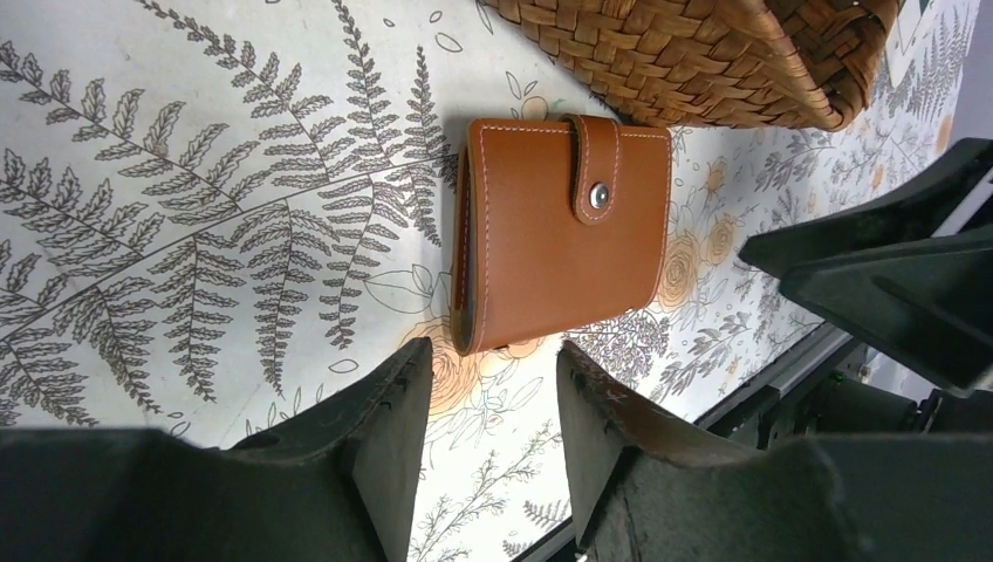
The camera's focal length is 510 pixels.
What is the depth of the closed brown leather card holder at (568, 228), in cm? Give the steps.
True size ≈ 7.8 cm
Edge pixels: (557, 332), (566, 118)
Size in the image = sqrt((566 - 557)^2 + (332 - 118)^2) = 214 px
Distance from the camera = focal length * true size / size in the image = 510 * 7.8 / 214 = 18.6 cm
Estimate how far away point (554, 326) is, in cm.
19.1
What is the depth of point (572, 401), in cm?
10.9
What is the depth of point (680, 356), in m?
0.287
